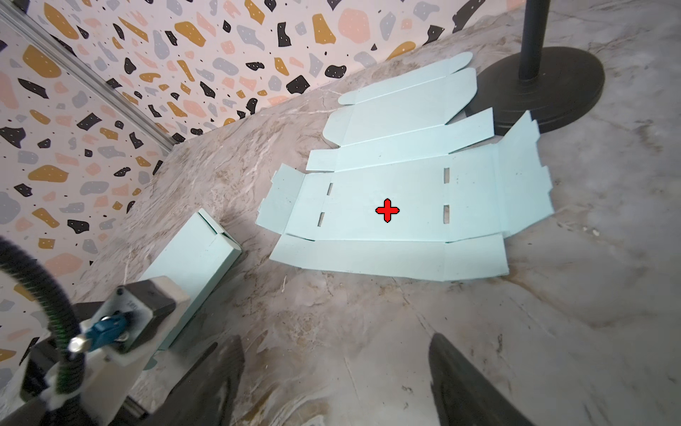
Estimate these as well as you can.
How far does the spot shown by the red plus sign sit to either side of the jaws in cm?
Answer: 6 cm to the right
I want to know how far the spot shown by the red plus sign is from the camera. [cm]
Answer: ~26 cm
